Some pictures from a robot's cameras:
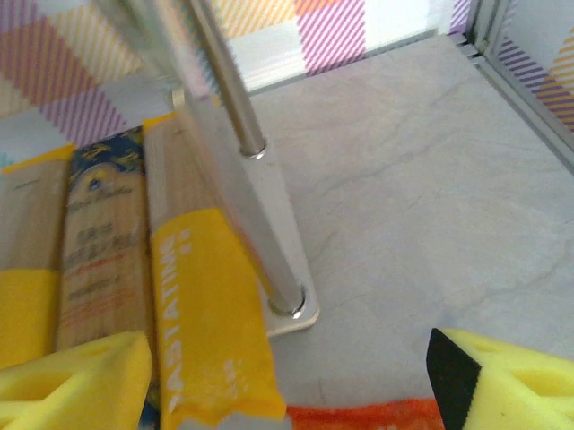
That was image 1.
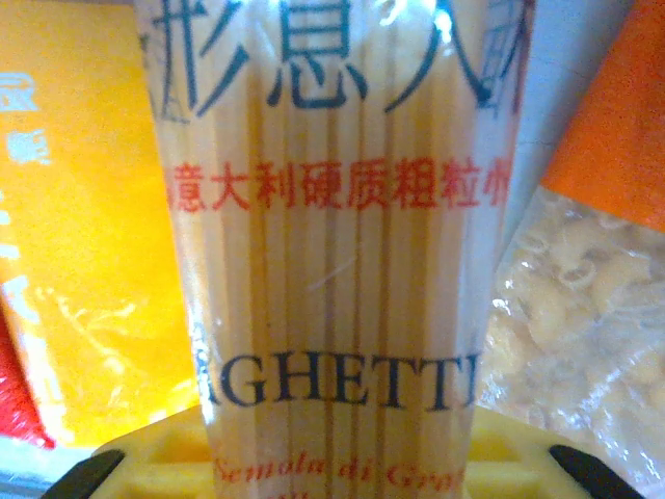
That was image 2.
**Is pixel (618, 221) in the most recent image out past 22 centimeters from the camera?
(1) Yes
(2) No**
2

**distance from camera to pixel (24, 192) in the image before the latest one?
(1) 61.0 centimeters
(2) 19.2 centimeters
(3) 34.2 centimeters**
3

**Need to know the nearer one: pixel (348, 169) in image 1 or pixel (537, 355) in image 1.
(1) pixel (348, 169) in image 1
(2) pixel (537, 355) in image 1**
2

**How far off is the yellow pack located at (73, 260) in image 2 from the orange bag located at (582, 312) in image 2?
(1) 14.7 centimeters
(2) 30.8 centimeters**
1

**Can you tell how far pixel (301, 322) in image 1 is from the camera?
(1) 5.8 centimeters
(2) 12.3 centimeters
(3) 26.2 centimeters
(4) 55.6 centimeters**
3

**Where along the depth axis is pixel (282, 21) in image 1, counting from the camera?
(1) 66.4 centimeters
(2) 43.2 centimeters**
2

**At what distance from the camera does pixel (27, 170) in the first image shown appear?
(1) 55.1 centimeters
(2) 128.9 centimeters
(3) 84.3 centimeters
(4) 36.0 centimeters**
4

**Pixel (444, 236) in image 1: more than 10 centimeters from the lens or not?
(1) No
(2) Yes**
2

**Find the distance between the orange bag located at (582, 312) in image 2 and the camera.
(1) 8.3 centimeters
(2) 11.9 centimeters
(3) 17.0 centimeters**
2

